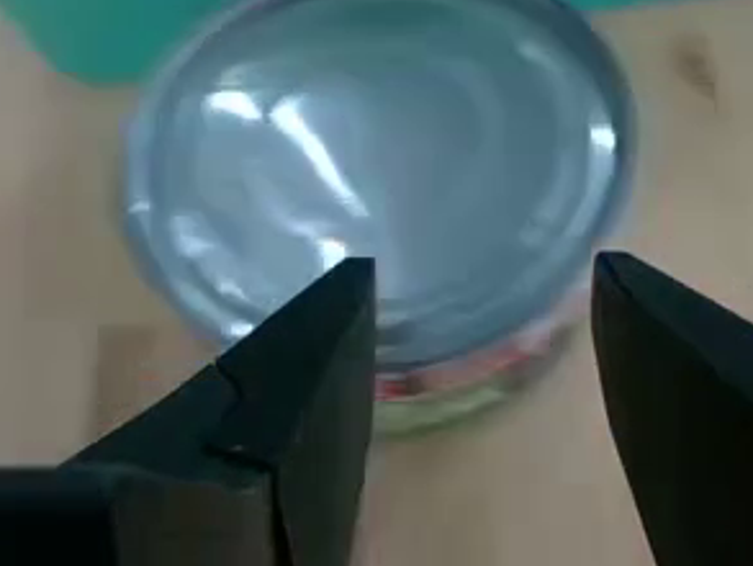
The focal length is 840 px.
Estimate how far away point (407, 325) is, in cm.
11.0
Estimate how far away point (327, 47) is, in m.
0.125
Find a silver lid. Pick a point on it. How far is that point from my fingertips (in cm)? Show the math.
Where the fingertips would meet: pixel (501, 304), depth ≈ 10.9 cm
Silver lid: pixel (384, 117), depth ≈ 12.1 cm
Ahead = object depth − fingertip depth = 12.1 − 10.9 = 1.2 cm
Right of the fingertips ≈ -1.6 cm
Down from the fingertips ≈ -2.5 cm
Straight-line distance = √(ahead² + right² + down²) = √(1.2² + (-1.6)² + (-2.5)²) = 3.2 cm
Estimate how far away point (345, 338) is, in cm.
8.1
